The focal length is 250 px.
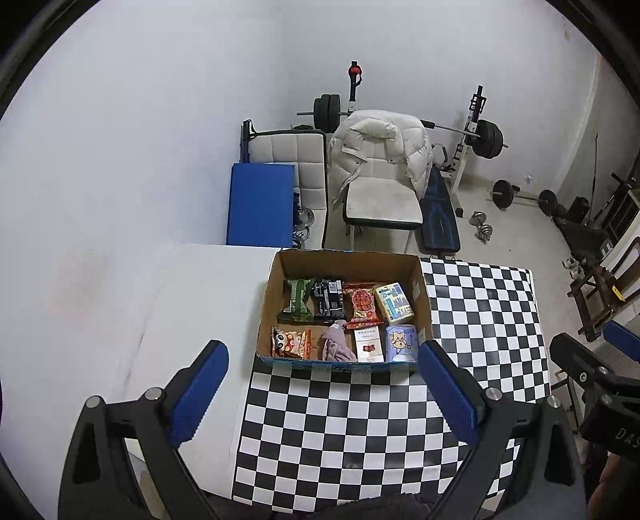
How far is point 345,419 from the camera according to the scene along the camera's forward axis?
0.45m

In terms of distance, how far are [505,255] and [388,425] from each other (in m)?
1.84

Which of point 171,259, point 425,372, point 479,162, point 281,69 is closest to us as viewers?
point 425,372

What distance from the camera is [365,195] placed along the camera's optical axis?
1326 mm

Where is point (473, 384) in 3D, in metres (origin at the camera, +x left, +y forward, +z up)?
(-0.058, 0.073, -0.043)

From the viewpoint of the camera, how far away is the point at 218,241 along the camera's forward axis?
0.99 m

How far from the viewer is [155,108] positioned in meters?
0.45

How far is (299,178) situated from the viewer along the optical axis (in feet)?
3.79

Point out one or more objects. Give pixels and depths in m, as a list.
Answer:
- blue panel [260,208]: 1.057 m
- weight bench [440,216]: 1.617 m
- cardboard box [422,298]: 0.504 m
- crumpled mauve cloth [336,346]: 0.491 m
- puffy jacket [415,145]: 1.196 m

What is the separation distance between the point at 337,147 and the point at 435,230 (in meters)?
0.88

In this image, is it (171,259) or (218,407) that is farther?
(171,259)

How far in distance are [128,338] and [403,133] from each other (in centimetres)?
154.1

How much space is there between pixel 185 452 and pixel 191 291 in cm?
44.3

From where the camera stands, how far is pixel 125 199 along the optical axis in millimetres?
457

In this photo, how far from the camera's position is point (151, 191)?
1.813ft

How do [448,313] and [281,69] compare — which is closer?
[448,313]

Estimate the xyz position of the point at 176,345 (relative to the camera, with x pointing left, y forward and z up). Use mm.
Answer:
(379, 541, -194)

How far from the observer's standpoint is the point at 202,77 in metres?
0.60
